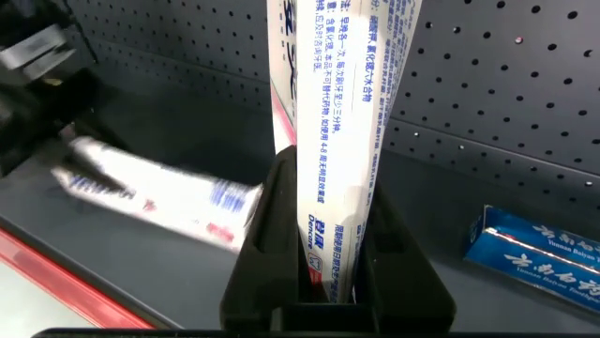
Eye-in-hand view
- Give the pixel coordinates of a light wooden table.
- This photo doesn't show any light wooden table.
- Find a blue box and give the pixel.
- (x=538, y=249)
